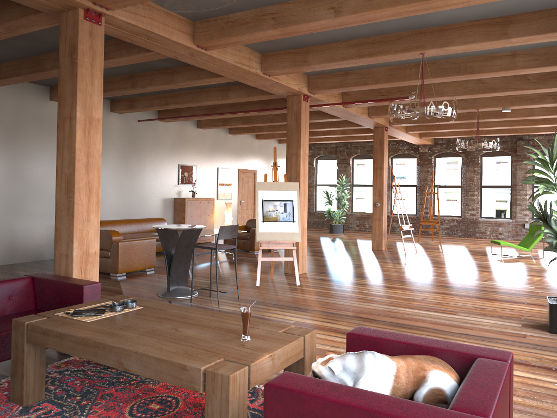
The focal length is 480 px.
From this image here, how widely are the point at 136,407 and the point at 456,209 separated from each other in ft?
47.6

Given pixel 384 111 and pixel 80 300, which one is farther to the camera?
pixel 384 111

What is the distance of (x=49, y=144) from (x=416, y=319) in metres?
7.65

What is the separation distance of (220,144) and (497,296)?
9.26m

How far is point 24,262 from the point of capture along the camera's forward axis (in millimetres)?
9066

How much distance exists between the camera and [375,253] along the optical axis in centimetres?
1132

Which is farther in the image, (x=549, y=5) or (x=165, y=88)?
(x=165, y=88)

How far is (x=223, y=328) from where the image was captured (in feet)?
9.79

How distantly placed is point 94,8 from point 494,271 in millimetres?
8001

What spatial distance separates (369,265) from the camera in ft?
30.9

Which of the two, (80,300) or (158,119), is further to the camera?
(158,119)

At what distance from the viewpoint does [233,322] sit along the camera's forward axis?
10.3ft

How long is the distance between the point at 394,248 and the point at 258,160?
5.59m

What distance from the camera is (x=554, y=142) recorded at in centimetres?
506

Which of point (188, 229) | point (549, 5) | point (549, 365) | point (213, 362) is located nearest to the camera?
point (213, 362)

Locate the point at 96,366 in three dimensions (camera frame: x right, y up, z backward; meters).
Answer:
(-1.41, -1.40, -3.74)

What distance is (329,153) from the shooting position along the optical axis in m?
18.1

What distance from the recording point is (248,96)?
8813 mm

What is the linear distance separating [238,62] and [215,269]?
390 cm

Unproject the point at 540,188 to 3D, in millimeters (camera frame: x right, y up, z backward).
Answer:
(2673, -19, -4918)

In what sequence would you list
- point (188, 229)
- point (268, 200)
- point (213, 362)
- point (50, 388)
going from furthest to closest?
point (268, 200) → point (188, 229) → point (50, 388) → point (213, 362)

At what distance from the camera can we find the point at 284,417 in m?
1.97

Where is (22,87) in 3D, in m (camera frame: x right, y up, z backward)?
(-4.78, 1.84, -9.00)
